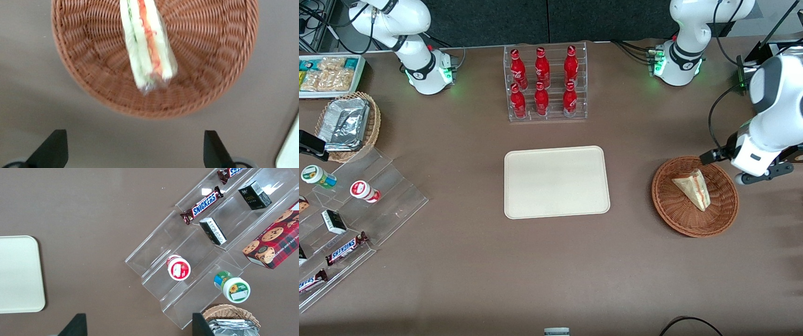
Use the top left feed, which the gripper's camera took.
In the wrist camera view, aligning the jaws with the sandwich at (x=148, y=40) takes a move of 0 centimetres to the right and 5 centimetres up.
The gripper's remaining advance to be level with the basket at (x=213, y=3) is 21 centimetres.
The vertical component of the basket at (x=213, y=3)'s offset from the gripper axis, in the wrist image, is 10 centimetres up.
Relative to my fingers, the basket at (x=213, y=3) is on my right.
